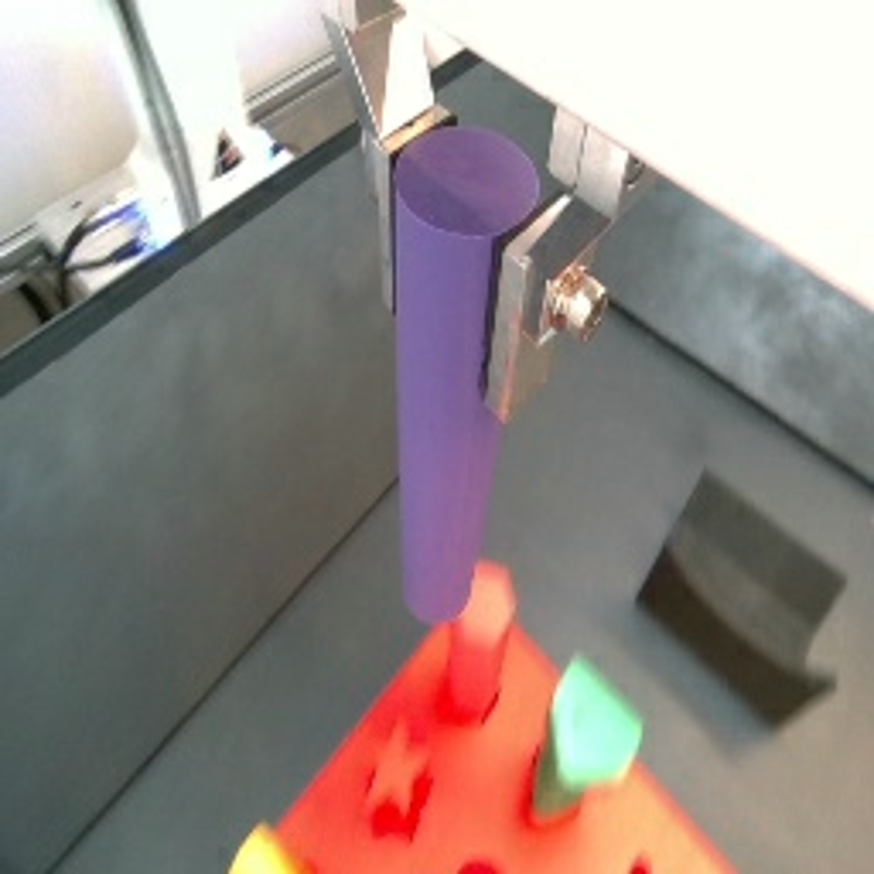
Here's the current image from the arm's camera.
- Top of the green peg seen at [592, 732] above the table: 15.2cm.
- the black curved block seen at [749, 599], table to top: 6.5cm.
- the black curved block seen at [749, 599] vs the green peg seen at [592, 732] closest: The green peg.
